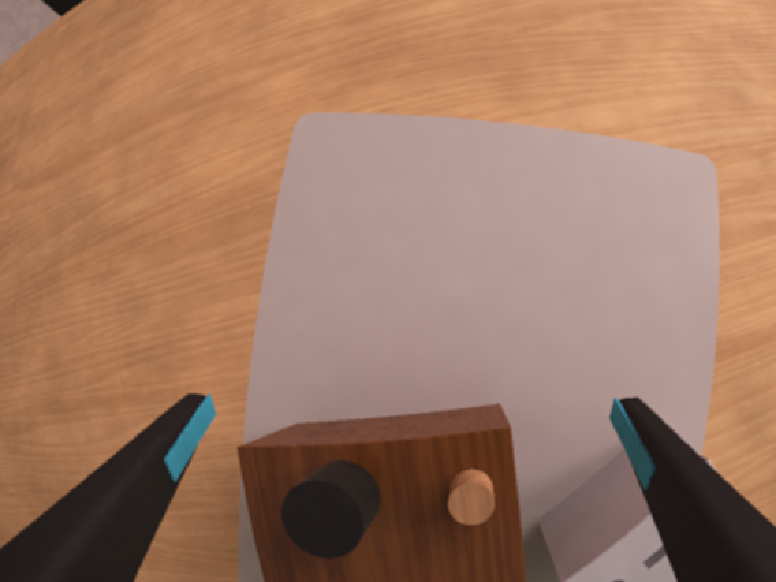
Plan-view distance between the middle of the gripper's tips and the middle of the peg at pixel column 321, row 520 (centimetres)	5.1
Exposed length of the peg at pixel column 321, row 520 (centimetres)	2.7
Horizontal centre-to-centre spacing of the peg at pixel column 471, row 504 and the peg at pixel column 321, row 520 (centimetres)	4.7
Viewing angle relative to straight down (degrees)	13
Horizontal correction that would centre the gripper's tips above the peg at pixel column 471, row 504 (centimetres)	3.8
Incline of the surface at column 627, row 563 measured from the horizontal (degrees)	0
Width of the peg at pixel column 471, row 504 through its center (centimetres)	1.5
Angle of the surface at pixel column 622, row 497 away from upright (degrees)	0
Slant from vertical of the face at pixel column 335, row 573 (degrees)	90
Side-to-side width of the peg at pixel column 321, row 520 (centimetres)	2.8
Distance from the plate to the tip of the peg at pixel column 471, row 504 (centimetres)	1.6
